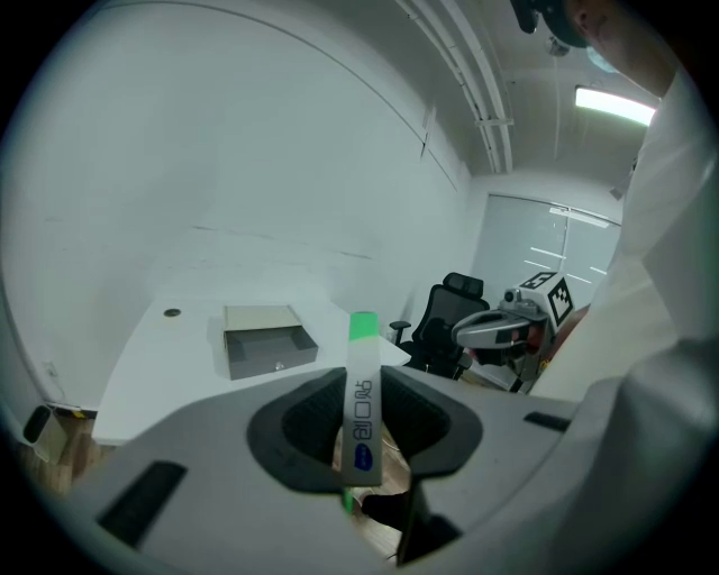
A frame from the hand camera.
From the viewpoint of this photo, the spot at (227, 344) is 33 centimetres away.
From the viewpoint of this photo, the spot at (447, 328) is 123 centimetres away.
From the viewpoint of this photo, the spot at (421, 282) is 163 centimetres away.
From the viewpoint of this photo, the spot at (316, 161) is 66 centimetres away.
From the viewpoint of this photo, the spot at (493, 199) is 167 centimetres away.
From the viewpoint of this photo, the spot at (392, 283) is 132 centimetres away.
